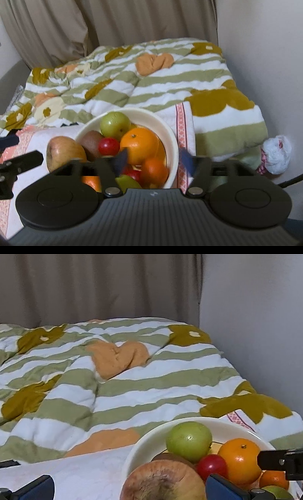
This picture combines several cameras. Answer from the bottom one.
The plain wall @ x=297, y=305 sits 27.2 inches from the camera.
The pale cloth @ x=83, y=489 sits 10.2 inches from the camera.
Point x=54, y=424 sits 21.4 inches from the camera.
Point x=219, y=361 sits 33.7 inches from the camera.
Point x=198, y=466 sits 9.7 inches from the camera.
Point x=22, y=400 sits 25.2 inches from the camera.
